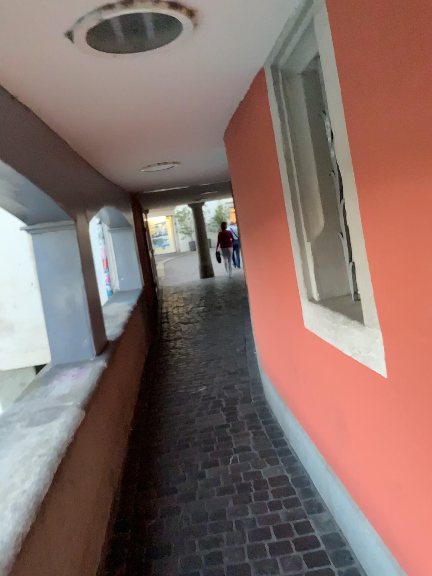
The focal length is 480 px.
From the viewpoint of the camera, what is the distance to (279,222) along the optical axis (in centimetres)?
258

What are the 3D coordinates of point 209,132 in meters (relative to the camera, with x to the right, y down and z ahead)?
(-0.04, -0.98, 3.19)

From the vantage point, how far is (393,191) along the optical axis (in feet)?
3.61

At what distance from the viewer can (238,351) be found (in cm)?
496

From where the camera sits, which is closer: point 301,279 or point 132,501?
point 301,279

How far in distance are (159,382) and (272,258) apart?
2014mm

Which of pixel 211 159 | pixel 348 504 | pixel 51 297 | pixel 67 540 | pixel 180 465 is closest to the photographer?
pixel 67 540

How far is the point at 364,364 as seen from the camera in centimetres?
154

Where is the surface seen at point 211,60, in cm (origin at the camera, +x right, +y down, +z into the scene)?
(-1, -85, 186)

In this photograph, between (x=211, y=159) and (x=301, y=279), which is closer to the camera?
(x=301, y=279)

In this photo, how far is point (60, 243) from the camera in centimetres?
300

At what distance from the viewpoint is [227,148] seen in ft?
9.86

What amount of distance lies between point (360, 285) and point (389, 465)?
536 millimetres

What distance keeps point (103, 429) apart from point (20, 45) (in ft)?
5.71

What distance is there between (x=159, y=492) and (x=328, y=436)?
969mm

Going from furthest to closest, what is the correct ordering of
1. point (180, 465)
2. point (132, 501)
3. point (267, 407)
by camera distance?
point (267, 407) → point (180, 465) → point (132, 501)

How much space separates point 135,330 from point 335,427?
256 cm

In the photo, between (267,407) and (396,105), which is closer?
(396,105)

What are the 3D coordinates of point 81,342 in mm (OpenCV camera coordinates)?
(-847, 381, 3047)

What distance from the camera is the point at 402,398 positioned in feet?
4.17

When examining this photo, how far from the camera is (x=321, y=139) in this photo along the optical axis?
6.43ft

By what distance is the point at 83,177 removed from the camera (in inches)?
132

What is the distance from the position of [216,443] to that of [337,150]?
211 centimetres
